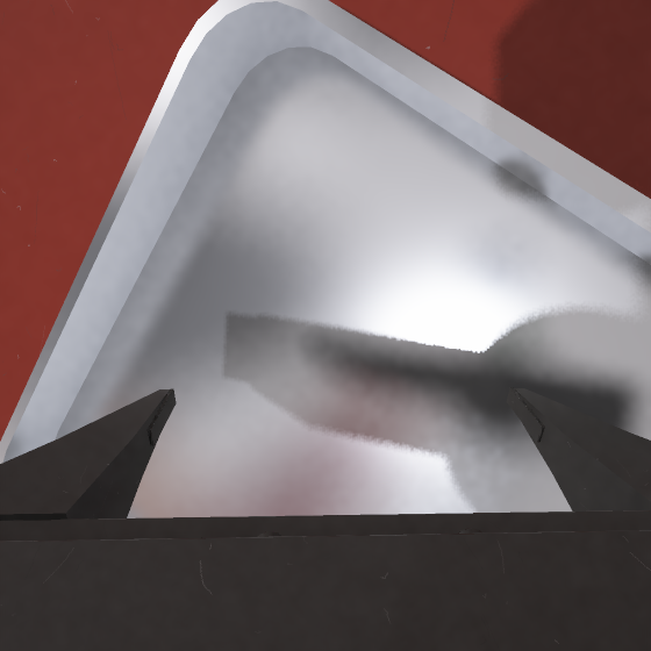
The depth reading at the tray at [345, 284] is 15.0 centimeters.
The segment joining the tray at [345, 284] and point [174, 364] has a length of 9.3 centimeters.
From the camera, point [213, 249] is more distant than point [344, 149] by 2.6 centimeters.
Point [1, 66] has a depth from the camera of 21.4 centimeters.
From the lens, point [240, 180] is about 16.3 centimeters away.
